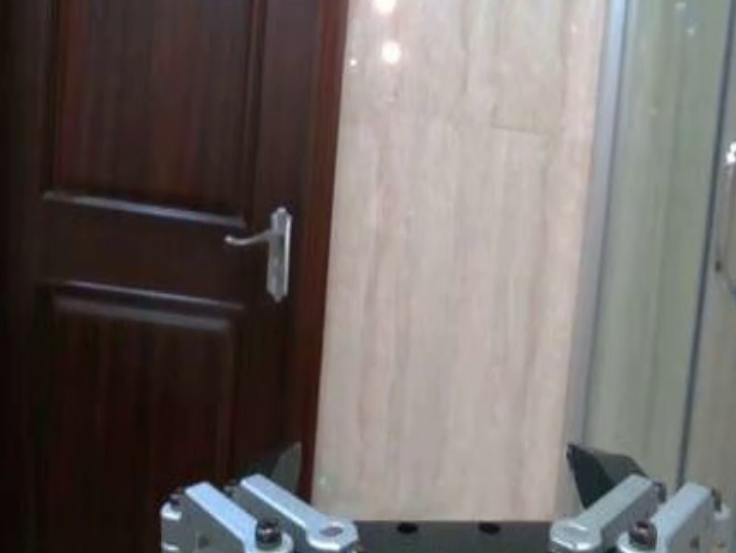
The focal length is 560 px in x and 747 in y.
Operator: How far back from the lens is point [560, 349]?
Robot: 45.4 in
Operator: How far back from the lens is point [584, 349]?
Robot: 44.3 in
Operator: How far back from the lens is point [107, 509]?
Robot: 51.6 in
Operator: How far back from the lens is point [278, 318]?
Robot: 49.9 in
